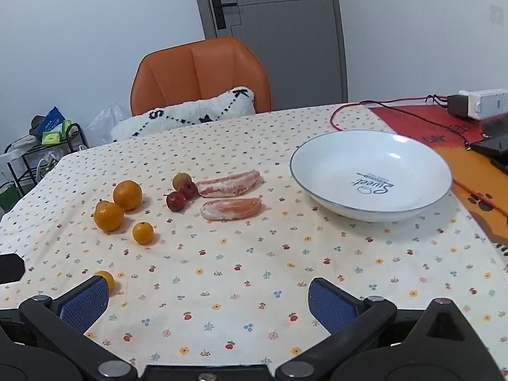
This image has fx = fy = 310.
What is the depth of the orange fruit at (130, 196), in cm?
43.8
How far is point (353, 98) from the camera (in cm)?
177.9
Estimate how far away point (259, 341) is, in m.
0.225
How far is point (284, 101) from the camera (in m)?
1.954
